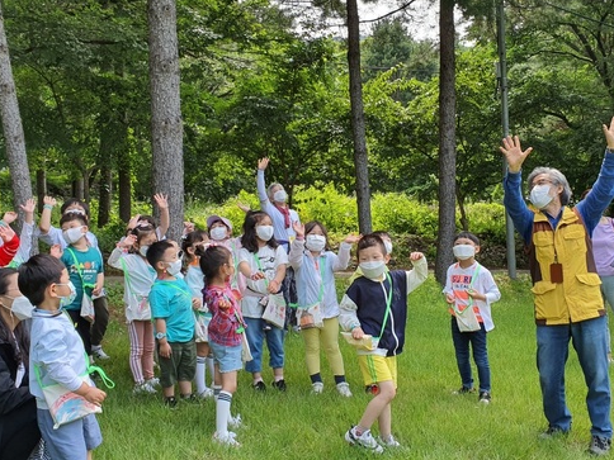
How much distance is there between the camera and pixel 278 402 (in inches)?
222

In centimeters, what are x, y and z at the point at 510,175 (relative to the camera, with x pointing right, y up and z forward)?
(151, 41, 443)

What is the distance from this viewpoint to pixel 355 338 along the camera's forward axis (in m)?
4.42

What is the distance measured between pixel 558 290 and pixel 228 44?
12579mm

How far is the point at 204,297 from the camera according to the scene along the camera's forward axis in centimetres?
520

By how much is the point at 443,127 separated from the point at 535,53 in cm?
882

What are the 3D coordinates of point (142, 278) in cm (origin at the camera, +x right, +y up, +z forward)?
(-169, -50, 632)

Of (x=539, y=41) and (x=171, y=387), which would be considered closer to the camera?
(x=171, y=387)

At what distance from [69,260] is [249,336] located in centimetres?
197

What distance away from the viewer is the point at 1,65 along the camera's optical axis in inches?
317

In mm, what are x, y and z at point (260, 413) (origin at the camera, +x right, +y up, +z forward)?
(-401, -1606, 5340)

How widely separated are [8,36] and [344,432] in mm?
10589

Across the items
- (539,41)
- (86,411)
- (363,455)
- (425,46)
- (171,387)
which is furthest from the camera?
(539,41)

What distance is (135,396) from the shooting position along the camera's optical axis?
596 centimetres

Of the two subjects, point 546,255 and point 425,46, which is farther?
point 425,46

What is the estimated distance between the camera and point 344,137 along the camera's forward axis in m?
16.4

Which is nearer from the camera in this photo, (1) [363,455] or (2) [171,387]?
(1) [363,455]

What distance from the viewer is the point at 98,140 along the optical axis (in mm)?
15150

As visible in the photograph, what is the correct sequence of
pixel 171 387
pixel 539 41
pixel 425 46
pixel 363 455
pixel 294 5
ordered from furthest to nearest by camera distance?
pixel 539 41
pixel 425 46
pixel 294 5
pixel 171 387
pixel 363 455

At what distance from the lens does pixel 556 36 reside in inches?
762

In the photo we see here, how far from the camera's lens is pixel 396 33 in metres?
13.7

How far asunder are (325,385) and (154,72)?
4176 mm

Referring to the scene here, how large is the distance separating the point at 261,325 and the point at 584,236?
3.42m
